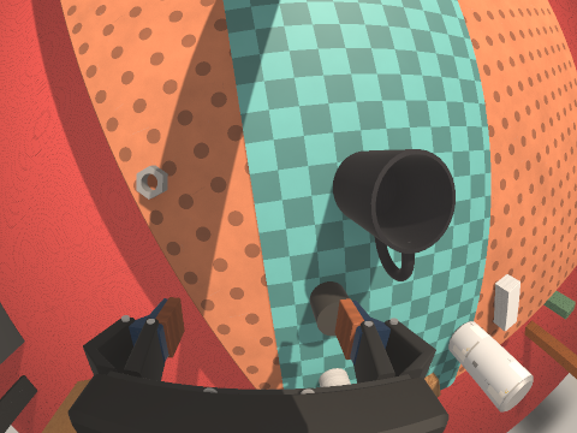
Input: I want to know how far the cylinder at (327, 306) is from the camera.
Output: 9in
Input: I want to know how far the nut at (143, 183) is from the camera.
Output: 8in
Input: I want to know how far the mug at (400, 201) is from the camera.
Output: 9in
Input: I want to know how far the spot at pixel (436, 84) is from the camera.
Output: 9in
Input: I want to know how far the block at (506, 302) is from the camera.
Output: 11in
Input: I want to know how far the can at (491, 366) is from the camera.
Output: 8in
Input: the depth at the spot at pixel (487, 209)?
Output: 10in
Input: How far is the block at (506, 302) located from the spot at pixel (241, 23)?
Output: 18in
